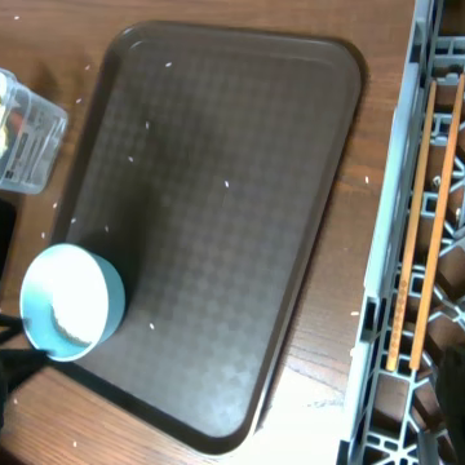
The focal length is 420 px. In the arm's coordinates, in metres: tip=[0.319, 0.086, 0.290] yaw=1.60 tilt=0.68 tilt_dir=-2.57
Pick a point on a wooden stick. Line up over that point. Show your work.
Wooden stick: pixel (433, 251)
Spot straight below the gripper: (356, 314)
Gap right in the image ≈ 0.063 m
Gap up in the image ≈ 0.052 m
Image right, in the arm's axes = (cos(yaw), sin(yaw)) = (cos(1.60), sin(1.60)) = (-0.029, 1.000)
Image up, in the arm's axes = (-sin(yaw), cos(yaw)) = (-1.000, -0.029)
Move = gap right × image right + gap up × image up = 0.063 × (-0.029, 1.000) + 0.052 × (-1.000, -0.029) = (-0.054, 0.061) m
New position = tip + move = (0.319, 0.086) + (-0.054, 0.061) = (0.265, 0.147) m
Distance to move = √((-0.054)² + 0.061²) = 0.081 m
Lined up to begin with (within 0.02 m)? 0.081 ≥ 0.02, so no
